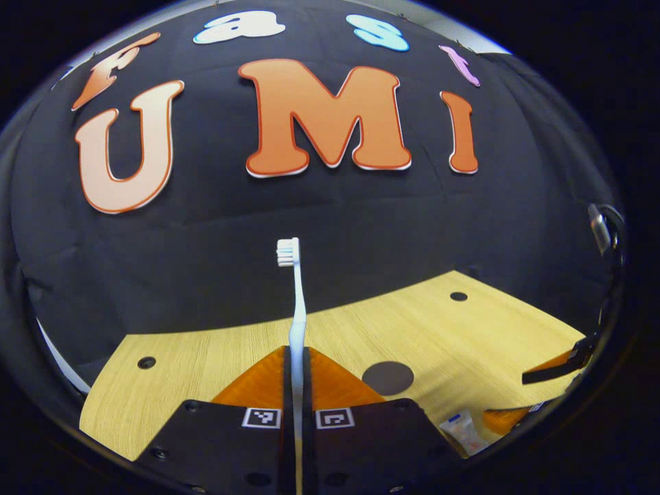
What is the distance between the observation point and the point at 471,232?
77.1cm

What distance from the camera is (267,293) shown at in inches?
22.82

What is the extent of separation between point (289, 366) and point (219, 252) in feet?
1.495

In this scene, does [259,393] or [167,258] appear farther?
[167,258]

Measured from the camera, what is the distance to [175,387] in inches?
11.07

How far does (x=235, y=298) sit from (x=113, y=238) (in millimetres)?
399

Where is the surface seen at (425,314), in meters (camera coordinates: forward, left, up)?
(0.528, -0.262, -0.199)

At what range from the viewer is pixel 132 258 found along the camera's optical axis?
0.403 m

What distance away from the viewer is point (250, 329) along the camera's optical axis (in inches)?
20.58

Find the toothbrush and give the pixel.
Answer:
(296, 302)

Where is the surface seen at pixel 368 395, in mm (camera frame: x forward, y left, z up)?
(80, -22, -77)

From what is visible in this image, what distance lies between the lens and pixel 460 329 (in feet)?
1.440

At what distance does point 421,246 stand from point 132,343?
975mm

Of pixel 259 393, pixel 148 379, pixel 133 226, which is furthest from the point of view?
pixel 133 226

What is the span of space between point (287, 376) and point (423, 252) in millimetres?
707

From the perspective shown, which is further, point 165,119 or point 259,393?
point 165,119

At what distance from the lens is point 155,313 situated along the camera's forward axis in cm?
48.3

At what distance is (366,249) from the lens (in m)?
0.624
